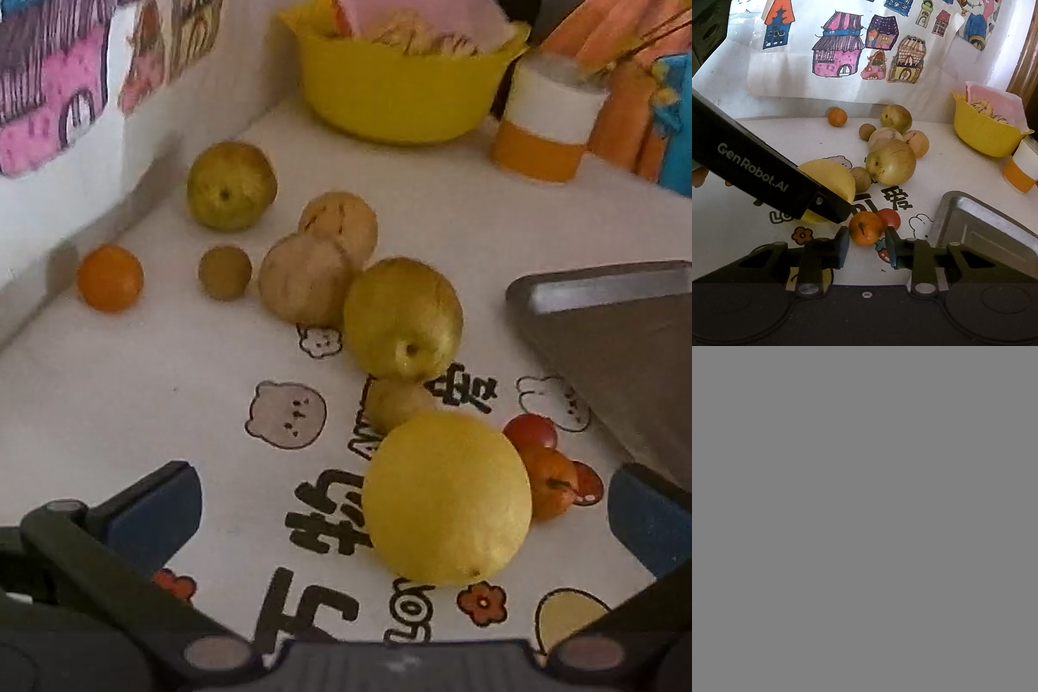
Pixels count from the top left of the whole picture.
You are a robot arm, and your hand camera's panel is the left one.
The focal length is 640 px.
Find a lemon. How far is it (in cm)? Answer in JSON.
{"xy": [448, 509], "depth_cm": 18.6}
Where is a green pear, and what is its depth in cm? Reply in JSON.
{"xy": [230, 186], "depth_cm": 33.4}
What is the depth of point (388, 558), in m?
0.194
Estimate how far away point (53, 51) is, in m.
0.209
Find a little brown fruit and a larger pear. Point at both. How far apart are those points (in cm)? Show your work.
Little brown fruit: at (225, 274), depth ≈ 30.4 cm
Larger pear: at (405, 317), depth ≈ 26.3 cm
Difference across the image ≈ 9.0 cm
Depth difference = 30.4 - 26.3 = 4.1 cm
Distance = √(difference across the image² + depth difference²) = √(9.0² + 4.1²) = 9.9 cm
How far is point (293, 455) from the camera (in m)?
0.244
